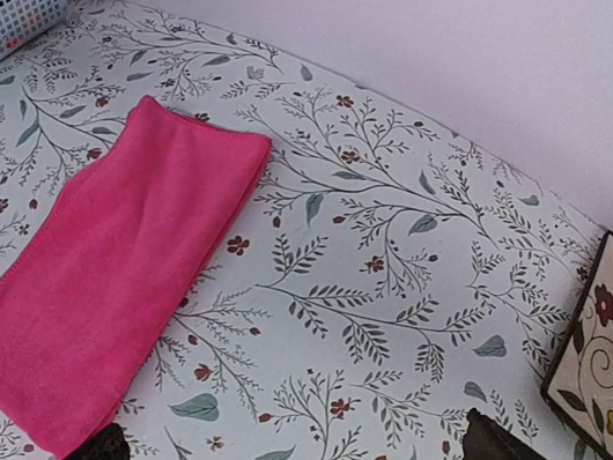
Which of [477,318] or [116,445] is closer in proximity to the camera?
[116,445]

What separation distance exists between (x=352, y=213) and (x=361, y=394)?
14.6cm

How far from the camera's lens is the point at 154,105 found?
1.061 ft

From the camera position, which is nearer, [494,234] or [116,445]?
[116,445]

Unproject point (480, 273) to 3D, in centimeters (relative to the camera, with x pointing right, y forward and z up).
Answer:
(14.8, 31.1, -3.6)

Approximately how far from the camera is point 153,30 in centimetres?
43.1

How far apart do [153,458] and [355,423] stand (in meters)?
0.139

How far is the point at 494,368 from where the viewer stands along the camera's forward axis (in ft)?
0.892

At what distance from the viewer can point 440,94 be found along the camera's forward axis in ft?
1.208

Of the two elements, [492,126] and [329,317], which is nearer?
[329,317]

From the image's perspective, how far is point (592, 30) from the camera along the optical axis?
231 mm

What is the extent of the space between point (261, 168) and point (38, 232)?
196mm

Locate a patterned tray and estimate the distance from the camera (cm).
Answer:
(603,353), 27.5 cm

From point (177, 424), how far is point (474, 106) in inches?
14.92

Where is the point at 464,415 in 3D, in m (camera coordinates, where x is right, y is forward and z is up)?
(0.118, 0.252, -0.135)

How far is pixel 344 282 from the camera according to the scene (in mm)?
294

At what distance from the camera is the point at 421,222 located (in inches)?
12.94

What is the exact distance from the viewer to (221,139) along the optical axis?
329 mm
